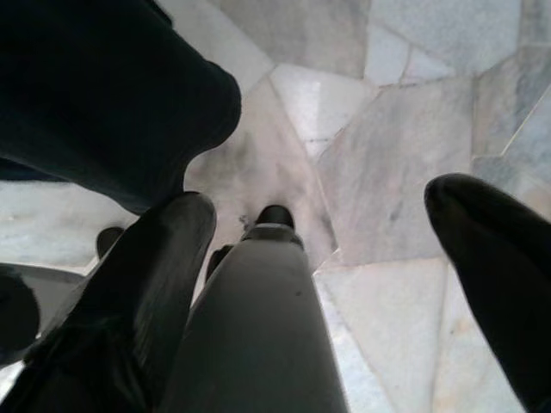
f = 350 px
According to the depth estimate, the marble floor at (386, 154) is 62.2 centimeters from the camera.
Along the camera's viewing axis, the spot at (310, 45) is 60.9 centimeters out.
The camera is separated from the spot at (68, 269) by 61.8 centimeters.
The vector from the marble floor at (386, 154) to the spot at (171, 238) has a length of 59.7 centimeters.
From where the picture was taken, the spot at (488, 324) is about 7.7 centimeters away.
